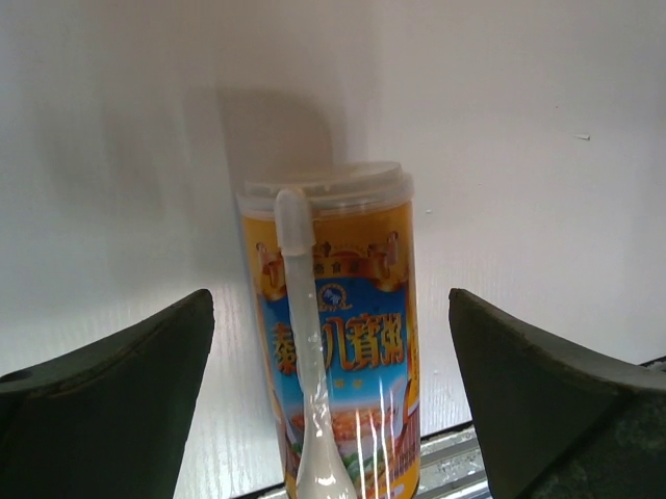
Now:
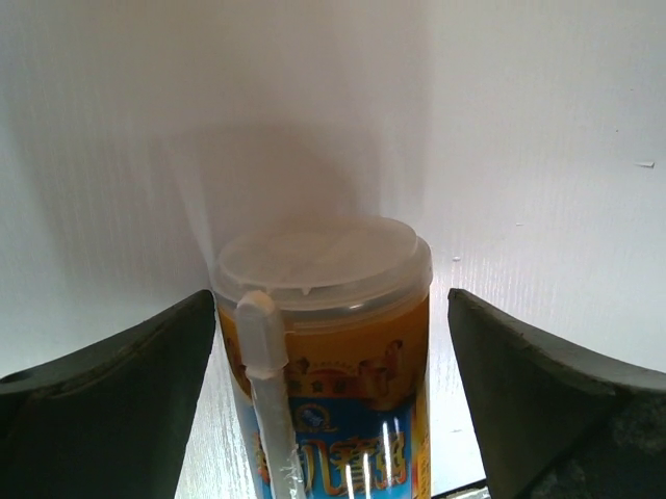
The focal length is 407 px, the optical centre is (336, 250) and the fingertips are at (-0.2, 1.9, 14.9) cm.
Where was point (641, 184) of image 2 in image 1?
[580, 155]
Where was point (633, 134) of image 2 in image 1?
[570, 110]
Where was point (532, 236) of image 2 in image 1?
[490, 197]
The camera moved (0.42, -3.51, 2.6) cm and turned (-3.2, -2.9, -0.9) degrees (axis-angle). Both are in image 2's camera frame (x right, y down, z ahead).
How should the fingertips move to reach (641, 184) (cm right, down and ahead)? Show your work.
Same point in image 1: (580, 155)
Lens distortion: small
Without the rotation = (580, 155) rotated by (3.2, 2.9, 0.9) degrees = (615, 131)
Shift in y = 131 - 184 = -53 px
Pixels from centre = 131 - 250 = -119 px
Depth = (focal length * move down - pixels from centre * move ahead) / shift = (407 * (-3.51) - (-119) * 2.6) / (-53) = (-1428.57 - (-309.4)) / (-53) = -1119.17 / (-53) = 21.1 cm
Right of the camera ≈ 16.1 cm
Down from the camera ≈ -3.5 cm
From the fingertips = (right, down, depth) - fingertips = (16.1, -3.5, 21.1) - (-0.2, 1.9, 14.9) = (16.3, -5.4, 6.2) cm
Would closing now pinch that exact spot? no
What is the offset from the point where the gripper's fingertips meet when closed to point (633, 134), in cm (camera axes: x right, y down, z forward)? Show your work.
Same point in image 1: (570, 110)
Lens distortion: small
Without the rotation = (570, 110) rotated by (3.2, 2.9, 0.9) degrees = (606, 83)
Shift in y = 83 - 134 = -51 px
Pixels from centre = 83 - 250 = -167 px
Depth = (focal length * move down - pixels from centre * move ahead) / shift = (407 * (-3.51) - (-167) * 2.6) / (-51) = (-1428.57 - (-434.2)) / (-51) = -994.37 / (-51) = 19.5 cm
Right of the camera ≈ 14.5 cm
Down from the camera ≈ -5.6 cm
From the fingertips = (right, down, depth) - fingertips = (14.5, -5.6, 19.5) - (-0.2, 1.9, 14.9) = (14.7, -7.5, 4.6) cm
Would closing now pinch that exact spot? no
